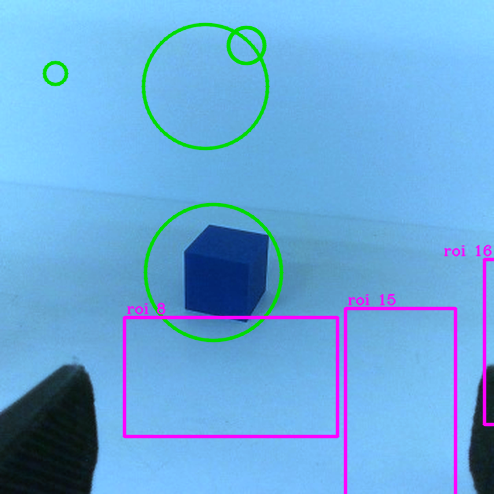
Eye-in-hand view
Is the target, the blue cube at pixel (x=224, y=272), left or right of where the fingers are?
left
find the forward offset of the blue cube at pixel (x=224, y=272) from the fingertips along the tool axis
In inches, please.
12.3
